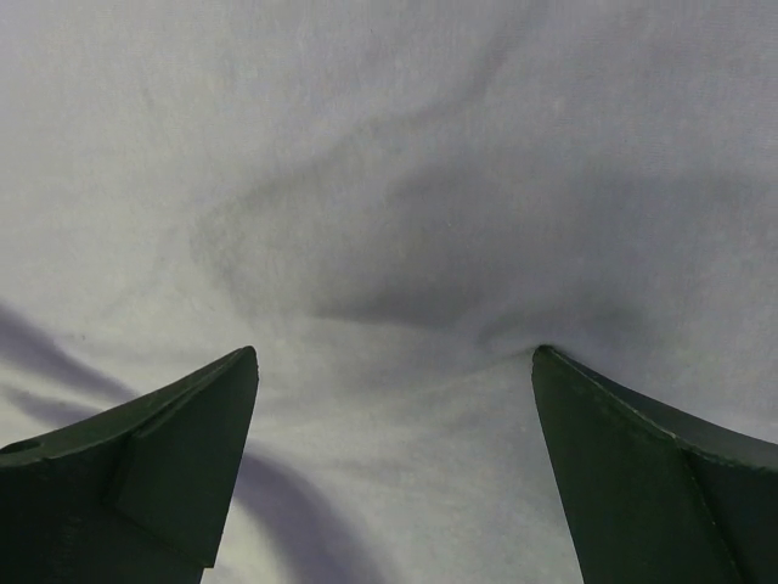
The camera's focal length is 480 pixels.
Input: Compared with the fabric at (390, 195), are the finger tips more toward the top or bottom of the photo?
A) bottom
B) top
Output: A
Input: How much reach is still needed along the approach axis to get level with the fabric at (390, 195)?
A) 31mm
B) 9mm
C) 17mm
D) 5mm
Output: A
